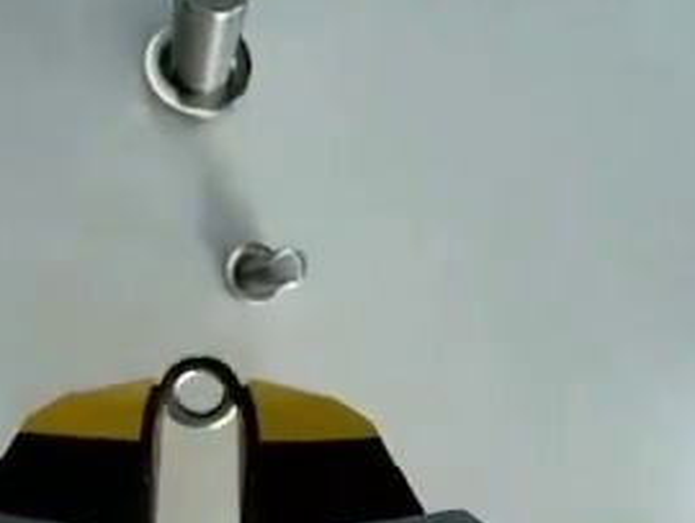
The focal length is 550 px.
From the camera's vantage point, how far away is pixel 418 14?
0.210m

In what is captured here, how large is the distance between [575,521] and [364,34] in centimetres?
23.9

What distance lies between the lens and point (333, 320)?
189mm

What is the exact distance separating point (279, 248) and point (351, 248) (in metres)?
0.026

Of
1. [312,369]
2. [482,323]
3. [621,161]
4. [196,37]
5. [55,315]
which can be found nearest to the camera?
[196,37]

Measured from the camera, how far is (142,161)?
0.558ft

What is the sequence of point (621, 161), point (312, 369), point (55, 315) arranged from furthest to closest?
1. point (621, 161)
2. point (312, 369)
3. point (55, 315)

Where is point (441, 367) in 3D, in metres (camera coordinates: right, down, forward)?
(0.036, 0.040, 0.202)

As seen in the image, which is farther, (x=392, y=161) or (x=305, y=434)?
(x=392, y=161)

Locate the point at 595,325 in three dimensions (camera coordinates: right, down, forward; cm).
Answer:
(11.4, 3.3, 23.0)

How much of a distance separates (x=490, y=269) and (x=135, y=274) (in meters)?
0.132

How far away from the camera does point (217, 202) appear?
178 millimetres

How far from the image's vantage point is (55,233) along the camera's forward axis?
0.159m

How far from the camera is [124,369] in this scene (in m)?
0.165

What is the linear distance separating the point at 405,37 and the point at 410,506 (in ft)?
0.586

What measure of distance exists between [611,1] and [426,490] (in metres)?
0.253

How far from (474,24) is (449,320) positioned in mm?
123

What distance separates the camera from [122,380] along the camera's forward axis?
16.5cm

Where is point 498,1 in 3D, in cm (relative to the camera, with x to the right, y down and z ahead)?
(7.5, -11.1, 22.5)

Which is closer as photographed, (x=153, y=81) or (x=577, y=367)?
(x=153, y=81)

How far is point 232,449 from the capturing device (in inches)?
6.92

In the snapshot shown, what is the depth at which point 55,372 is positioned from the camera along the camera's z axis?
158 millimetres

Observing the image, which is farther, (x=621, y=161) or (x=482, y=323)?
(x=621, y=161)
